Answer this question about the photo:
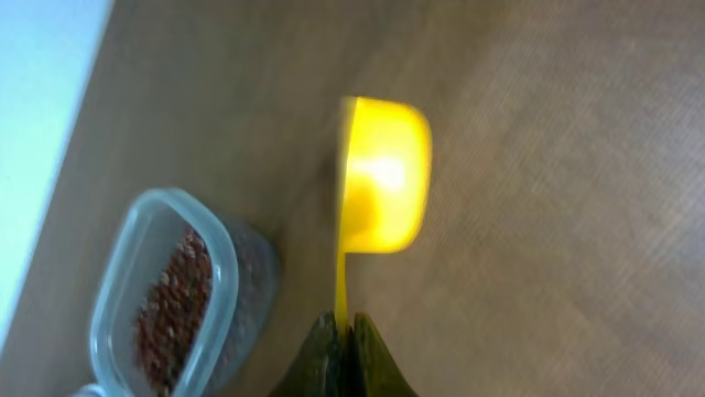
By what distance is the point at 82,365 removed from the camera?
0.43 meters

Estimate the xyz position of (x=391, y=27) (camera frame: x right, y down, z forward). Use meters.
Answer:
(0.029, -0.118, 0.246)

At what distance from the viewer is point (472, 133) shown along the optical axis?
213mm

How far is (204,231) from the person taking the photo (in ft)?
0.70

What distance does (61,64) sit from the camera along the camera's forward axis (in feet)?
1.48

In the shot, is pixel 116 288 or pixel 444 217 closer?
pixel 444 217

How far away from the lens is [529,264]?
19.2cm

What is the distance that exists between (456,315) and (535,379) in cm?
4.9

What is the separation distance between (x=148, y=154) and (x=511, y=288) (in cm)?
37.8

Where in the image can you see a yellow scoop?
[383, 189]

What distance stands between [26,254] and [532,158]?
0.67 metres

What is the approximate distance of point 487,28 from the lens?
0.21 m

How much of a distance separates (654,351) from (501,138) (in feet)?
0.41

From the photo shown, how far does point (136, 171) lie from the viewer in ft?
1.31

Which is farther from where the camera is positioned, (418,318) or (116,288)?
(116,288)

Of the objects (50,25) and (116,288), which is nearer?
(116,288)

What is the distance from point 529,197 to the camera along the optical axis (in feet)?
0.64

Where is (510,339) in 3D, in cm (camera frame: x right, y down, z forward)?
(8.8, 7.7, 19.3)
